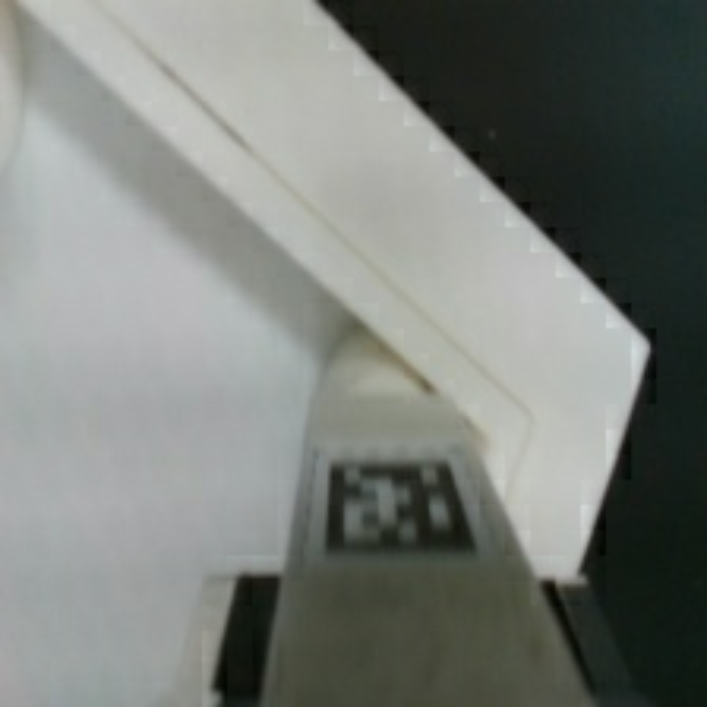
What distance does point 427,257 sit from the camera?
0.108m

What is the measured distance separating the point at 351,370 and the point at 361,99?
3.2 cm

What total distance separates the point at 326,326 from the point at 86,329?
62 millimetres

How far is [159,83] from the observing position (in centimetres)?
10.1

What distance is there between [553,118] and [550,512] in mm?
58

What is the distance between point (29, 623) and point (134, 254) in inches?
2.66

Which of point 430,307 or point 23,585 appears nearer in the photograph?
point 430,307

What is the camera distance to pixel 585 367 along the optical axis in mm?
114

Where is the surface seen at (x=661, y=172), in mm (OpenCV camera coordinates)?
(82, -27, 136)

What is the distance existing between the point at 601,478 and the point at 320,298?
0.073 metres

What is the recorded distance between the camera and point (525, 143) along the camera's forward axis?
0.435 ft

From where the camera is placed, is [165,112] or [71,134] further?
[71,134]

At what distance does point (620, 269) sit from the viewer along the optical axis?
5.45 inches

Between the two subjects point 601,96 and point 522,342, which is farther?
point 601,96

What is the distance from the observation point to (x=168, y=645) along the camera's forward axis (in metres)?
0.143

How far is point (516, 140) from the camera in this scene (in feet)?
0.434

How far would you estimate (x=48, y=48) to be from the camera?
122 mm

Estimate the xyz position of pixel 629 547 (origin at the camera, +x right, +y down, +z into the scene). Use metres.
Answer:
(0.081, 0.034, 0.150)

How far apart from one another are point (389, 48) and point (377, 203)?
0.111ft

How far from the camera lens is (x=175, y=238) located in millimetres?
129

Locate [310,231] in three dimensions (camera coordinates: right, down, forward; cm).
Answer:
(-1.0, -1.4, 10.6)
